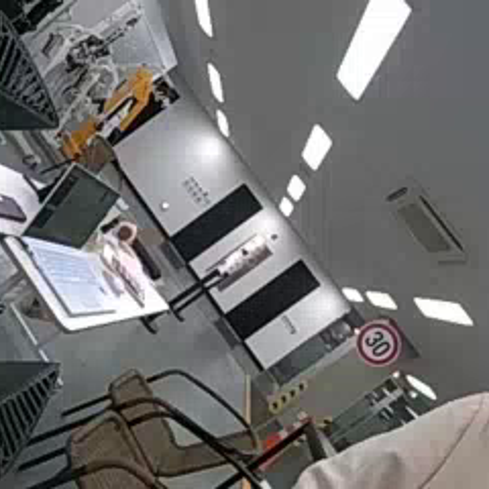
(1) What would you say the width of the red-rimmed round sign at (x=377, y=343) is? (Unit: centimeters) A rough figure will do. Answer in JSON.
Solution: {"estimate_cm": 47}
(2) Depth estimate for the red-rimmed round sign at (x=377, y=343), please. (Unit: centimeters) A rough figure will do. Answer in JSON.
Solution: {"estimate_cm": 458}
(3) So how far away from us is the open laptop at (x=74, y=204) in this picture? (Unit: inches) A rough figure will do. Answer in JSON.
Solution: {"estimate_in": 48}
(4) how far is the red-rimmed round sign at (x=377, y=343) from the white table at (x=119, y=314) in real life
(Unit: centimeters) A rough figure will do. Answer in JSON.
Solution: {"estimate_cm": 382}
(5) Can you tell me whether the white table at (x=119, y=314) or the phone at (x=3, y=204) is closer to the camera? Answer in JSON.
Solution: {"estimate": "phone"}
